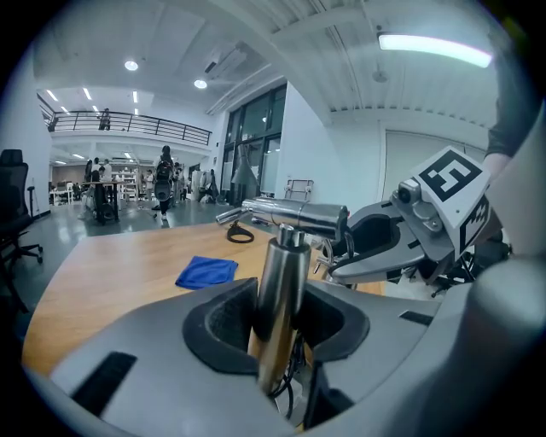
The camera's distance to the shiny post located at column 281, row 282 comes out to 0.07 metres.
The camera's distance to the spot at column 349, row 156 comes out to 2.23 metres.
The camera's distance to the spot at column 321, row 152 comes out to 2.54 metres.
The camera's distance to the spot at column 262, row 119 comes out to 3.65 metres.
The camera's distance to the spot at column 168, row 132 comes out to 3.57 metres.
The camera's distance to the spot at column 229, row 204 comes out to 4.89 metres.
